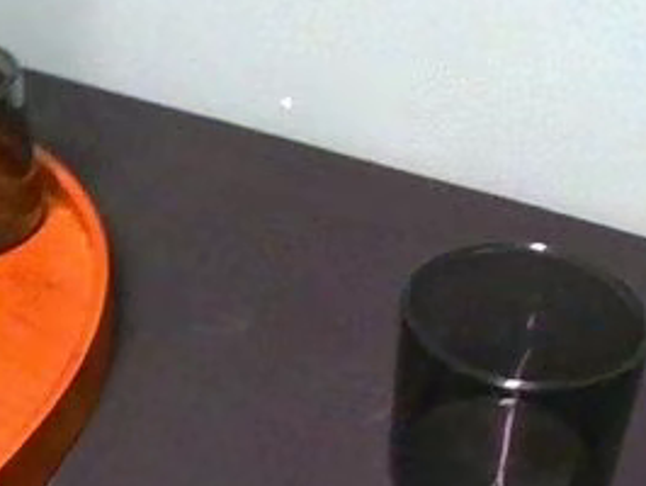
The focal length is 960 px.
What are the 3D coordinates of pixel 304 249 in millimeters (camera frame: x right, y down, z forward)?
(-6, 3, 378)

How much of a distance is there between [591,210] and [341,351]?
149 mm

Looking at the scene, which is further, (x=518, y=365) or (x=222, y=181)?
(x=222, y=181)

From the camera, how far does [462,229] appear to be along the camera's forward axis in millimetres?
392

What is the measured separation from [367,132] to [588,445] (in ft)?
0.803

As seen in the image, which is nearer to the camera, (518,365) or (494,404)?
(494,404)

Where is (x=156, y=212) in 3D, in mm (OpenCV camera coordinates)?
(-67, -11, 401)

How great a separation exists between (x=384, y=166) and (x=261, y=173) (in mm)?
57

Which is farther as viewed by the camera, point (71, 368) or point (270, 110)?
point (270, 110)

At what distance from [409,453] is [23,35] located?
1.198ft

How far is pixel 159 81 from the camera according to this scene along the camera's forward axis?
49.7cm

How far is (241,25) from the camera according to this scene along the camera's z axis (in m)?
0.457

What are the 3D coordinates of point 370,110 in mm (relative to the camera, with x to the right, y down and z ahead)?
(22, -59, 443)

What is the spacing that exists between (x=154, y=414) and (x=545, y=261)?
0.126 m

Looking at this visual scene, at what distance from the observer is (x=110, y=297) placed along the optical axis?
32.6 cm

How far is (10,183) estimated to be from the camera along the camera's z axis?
0.352 metres

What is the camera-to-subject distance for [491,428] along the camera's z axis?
22.7cm

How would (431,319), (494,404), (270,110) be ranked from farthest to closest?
1. (270,110)
2. (431,319)
3. (494,404)

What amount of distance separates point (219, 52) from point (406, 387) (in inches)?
10.43

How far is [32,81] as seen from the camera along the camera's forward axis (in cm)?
51.6

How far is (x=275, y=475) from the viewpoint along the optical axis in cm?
27.2

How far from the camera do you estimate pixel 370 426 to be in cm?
28.9

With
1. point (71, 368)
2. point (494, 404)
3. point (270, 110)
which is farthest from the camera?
point (270, 110)
